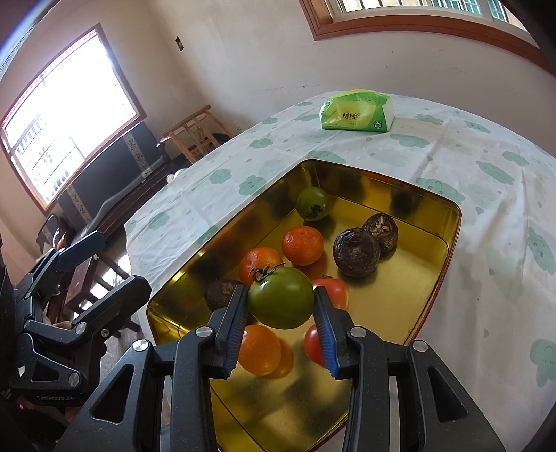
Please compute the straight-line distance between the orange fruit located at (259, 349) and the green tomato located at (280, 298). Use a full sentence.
Measured point to point, the orange fruit located at (259, 349) and the green tomato located at (280, 298) are 2.2 inches apart.
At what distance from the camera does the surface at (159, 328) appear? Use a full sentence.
The camera depth at the surface at (159, 328) is 6.2 inches.
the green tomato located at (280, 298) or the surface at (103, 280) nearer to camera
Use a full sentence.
Of the green tomato located at (280, 298) and the surface at (103, 280), the shallower in depth is the green tomato located at (280, 298).
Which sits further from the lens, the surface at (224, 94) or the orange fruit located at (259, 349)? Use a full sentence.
Seen from the camera, of the orange fruit located at (259, 349) and the surface at (224, 94) the further one is the surface at (224, 94).
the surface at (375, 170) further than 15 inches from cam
No
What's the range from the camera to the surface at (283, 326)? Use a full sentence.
The surface at (283, 326) lies at roughly 4.2 inches from the camera.
